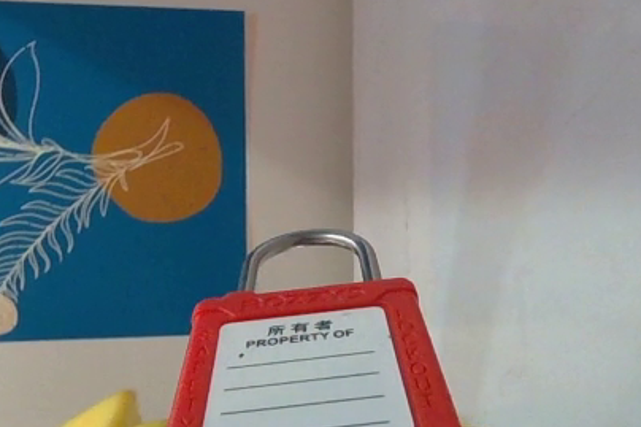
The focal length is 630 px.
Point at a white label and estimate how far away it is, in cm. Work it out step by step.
Pixel: (310, 378)
Endpoints: (209, 389), (398, 368)
Size in pixels = √((398 − 209)² + (389 − 368)²) = 190 px
True size ≈ 2.6 cm
Distance = focal length × true size ÷ size in pixels = 630 × 2.6 ÷ 190 = 8.6 cm
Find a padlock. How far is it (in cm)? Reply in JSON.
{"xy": [313, 410], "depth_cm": 8.0}
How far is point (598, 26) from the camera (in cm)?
29.3
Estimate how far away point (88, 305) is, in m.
0.772
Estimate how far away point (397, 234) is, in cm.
59.9
